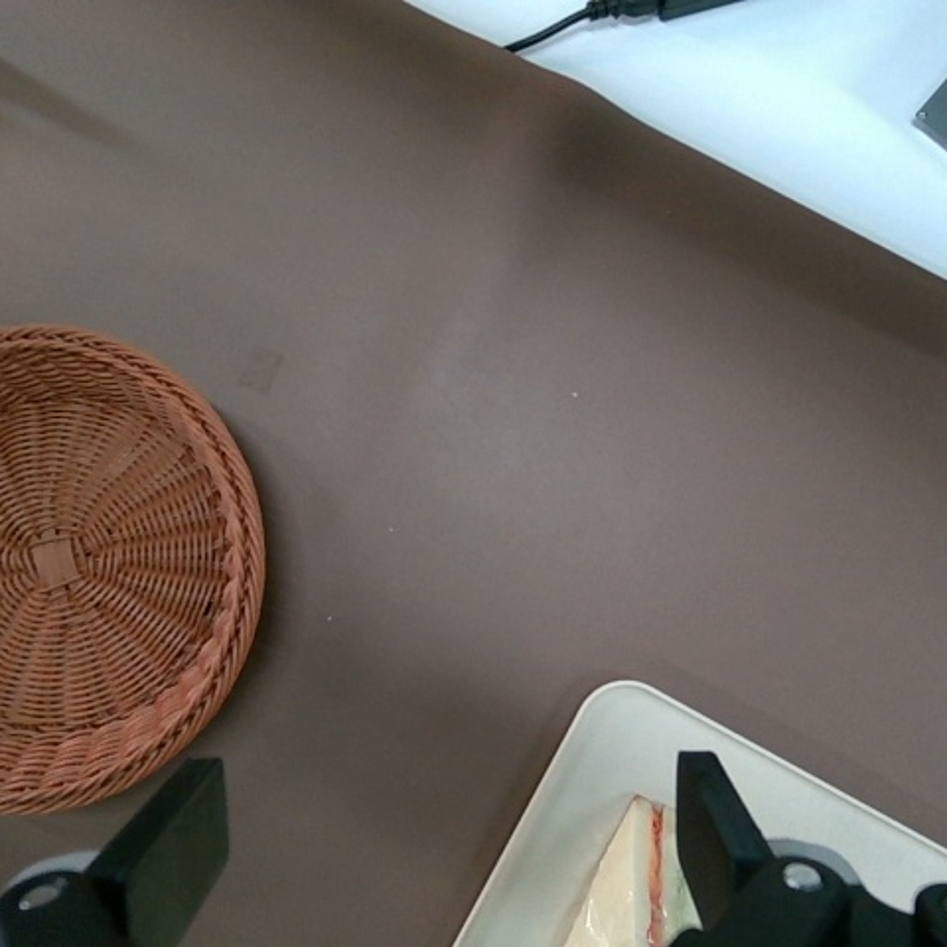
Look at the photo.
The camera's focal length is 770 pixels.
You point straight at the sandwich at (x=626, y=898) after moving 0.093 m to the right and 0.266 m down.
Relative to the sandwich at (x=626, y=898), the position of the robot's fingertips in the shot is higher.
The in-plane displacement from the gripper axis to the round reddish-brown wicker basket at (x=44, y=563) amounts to 0.288 m to the left and 0.055 m down.
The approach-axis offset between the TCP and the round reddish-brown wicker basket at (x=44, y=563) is 0.335 m.
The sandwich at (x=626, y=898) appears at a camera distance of 0.492 m.
